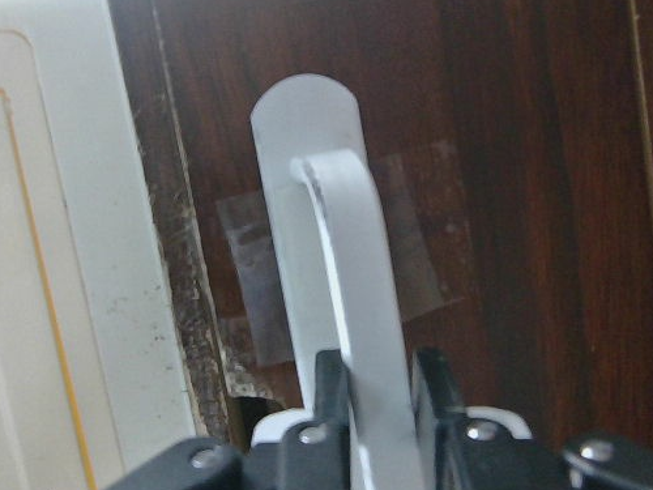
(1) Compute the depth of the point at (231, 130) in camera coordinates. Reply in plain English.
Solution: Its depth is about 21.0 centimeters.
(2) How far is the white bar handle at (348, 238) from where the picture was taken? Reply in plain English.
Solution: About 14.7 centimeters from the camera.
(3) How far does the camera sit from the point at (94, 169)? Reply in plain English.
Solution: Its depth is about 21.2 centimeters.
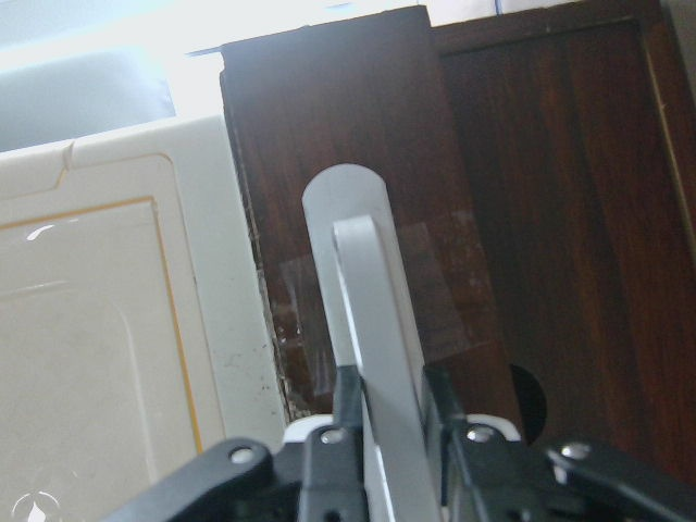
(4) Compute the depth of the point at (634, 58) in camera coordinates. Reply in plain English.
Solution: Its depth is about 23.0 centimeters.
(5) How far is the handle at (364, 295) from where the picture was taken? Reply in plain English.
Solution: About 14.7 centimeters from the camera.
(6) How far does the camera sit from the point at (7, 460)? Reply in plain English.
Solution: Its depth is about 22.3 centimeters.
